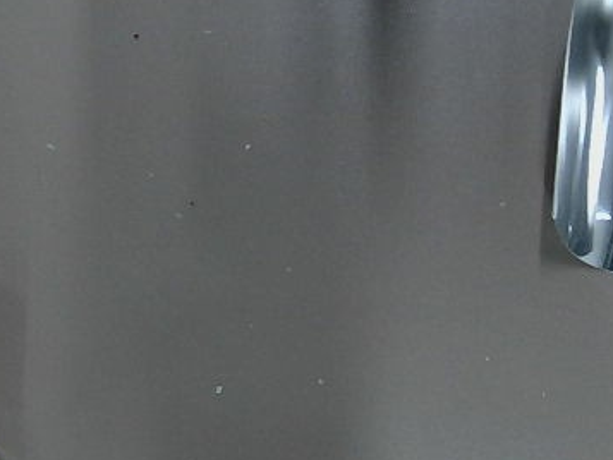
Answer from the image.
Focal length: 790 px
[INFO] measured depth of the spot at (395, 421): 0.323 m
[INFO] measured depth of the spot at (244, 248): 0.335 m
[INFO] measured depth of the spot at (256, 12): 0.340 m
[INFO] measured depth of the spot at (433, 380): 0.323 m
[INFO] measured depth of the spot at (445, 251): 0.325 m
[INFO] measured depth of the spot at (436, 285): 0.325 m
